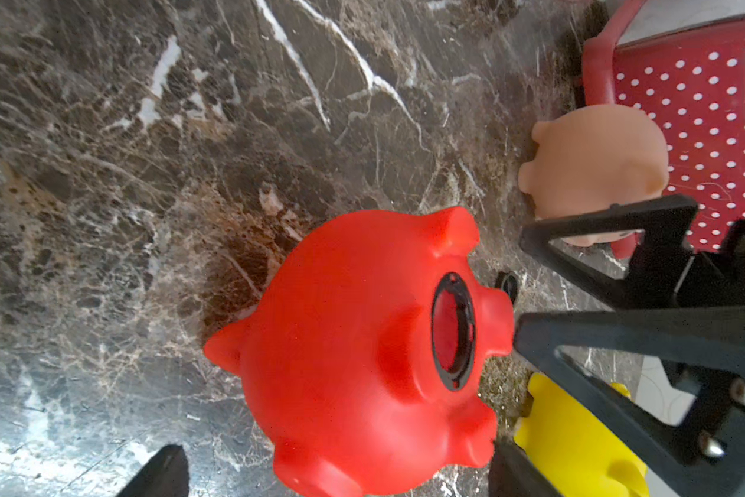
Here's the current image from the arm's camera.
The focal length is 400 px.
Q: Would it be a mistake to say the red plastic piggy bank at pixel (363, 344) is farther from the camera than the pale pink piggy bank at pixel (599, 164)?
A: yes
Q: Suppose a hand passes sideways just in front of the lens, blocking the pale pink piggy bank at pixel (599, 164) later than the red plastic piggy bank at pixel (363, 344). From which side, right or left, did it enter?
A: left
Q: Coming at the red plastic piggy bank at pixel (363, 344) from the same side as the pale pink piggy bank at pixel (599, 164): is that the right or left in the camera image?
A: right
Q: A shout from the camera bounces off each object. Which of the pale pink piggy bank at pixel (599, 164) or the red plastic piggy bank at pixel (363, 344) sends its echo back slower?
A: the pale pink piggy bank
